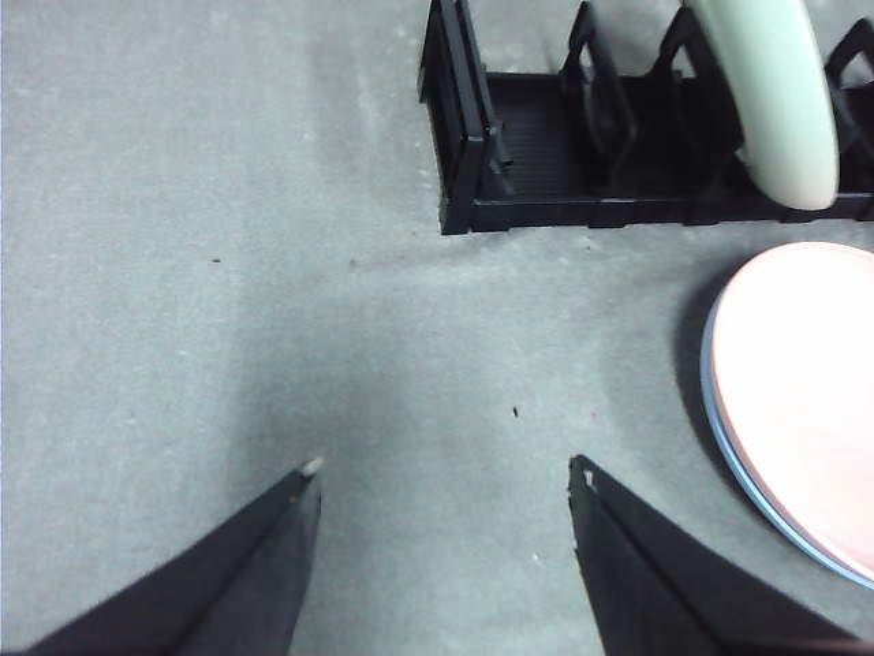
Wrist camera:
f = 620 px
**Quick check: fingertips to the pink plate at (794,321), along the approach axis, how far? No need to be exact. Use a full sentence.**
Projected onto the approach axis, the distance from the fingertips to the pink plate at (794,321) comes to 10 inches.

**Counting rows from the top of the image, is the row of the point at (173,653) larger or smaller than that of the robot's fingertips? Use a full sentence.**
The row number is larger for the point at (173,653).

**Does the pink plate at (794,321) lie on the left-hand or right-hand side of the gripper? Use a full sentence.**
For alignment with the pink plate at (794,321), the direction of travel is right.

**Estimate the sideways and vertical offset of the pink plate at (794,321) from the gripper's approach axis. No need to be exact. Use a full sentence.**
Aligning the claw with the pink plate at (794,321) in the gripper's own frame takes 8 inches to the right and 2 inches down.

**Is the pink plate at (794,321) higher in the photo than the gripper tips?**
Yes.

